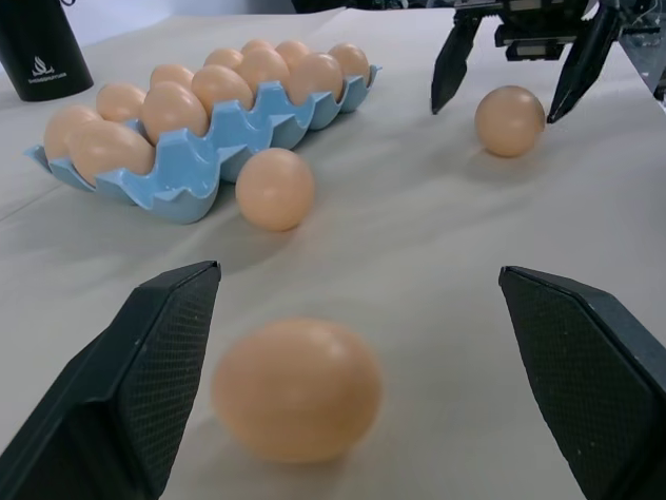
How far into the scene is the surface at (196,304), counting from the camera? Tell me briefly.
Close to 8.8 centimetres.
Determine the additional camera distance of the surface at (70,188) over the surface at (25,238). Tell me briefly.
Roughly 4.6 centimetres farther from the camera.
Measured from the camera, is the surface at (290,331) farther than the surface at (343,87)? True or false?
false
